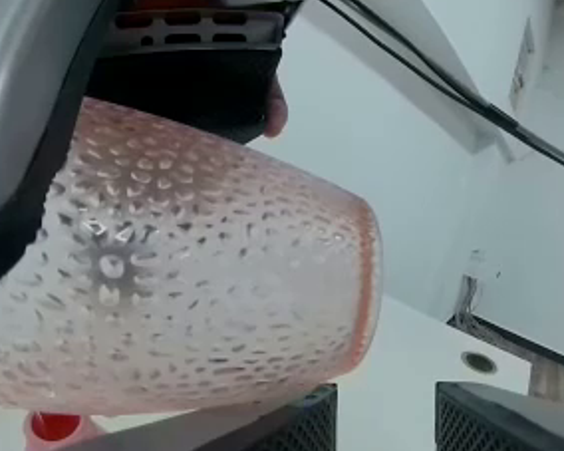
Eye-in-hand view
Please tell me the depth of the spot at (271, 38) as seen from the camera. In mm, please.
138 millimeters

Which is farther from the spot the photo was taken from, the spot at (241, 32) or the spot at (400, 304)?
the spot at (400, 304)

Estimate how far the spot at (241, 32) lies from the spot at (271, 38) in the physical scene. In mm, please.
14 millimeters

Give the depth of the spot at (437, 30) relative to the camera. In mm, please.
705 millimeters

From the camera, how far is the spot at (487, 136), in mm?
1514 millimeters

